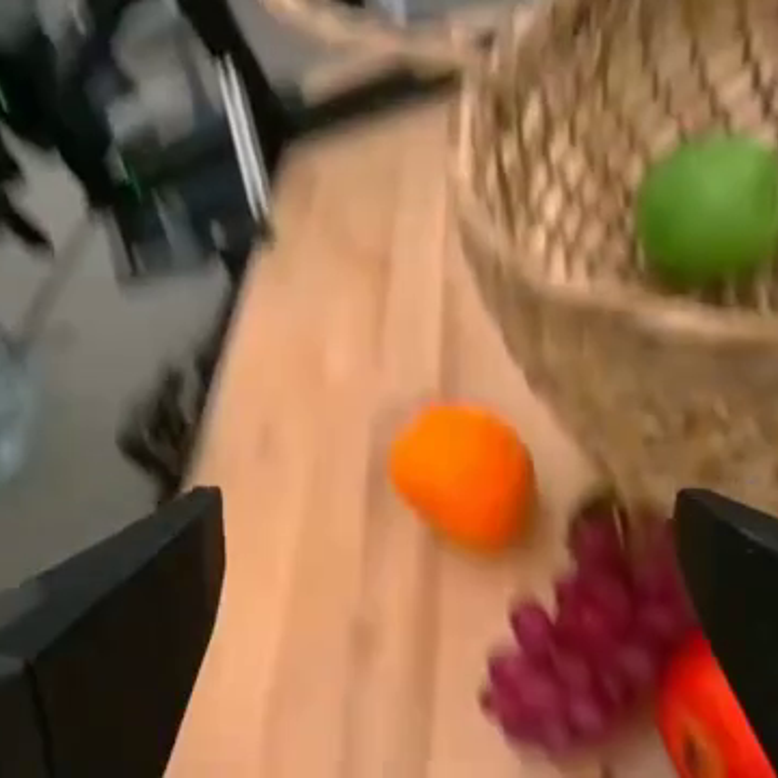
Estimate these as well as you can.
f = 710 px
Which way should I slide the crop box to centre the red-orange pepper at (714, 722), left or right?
right
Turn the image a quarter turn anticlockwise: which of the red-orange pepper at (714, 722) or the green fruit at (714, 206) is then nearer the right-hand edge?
the red-orange pepper
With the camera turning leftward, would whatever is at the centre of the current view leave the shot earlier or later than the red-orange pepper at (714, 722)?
later
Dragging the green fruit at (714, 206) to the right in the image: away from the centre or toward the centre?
away from the centre
